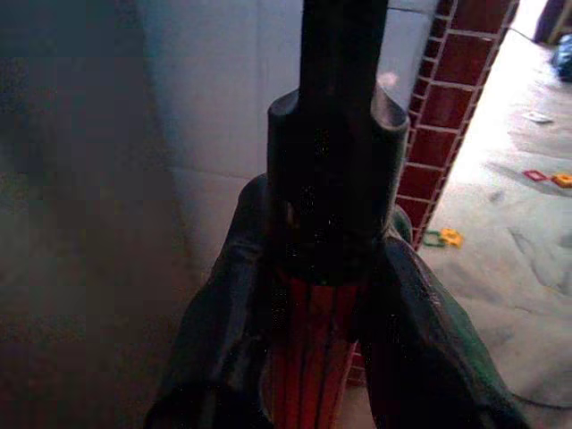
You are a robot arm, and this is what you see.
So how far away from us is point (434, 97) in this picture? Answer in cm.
35.5 centimeters
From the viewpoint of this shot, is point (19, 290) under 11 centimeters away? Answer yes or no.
no
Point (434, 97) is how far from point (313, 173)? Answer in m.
0.342 meters
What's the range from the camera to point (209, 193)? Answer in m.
0.516 meters
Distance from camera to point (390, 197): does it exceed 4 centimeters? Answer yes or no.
yes
